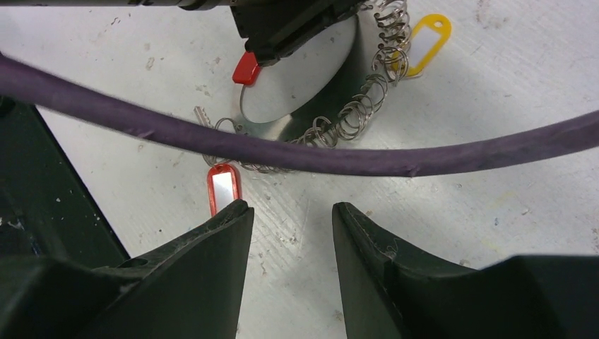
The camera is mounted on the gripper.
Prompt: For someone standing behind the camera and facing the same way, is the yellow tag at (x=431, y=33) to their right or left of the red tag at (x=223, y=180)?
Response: right

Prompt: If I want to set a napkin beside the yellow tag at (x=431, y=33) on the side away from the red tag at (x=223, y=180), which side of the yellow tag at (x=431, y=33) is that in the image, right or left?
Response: right

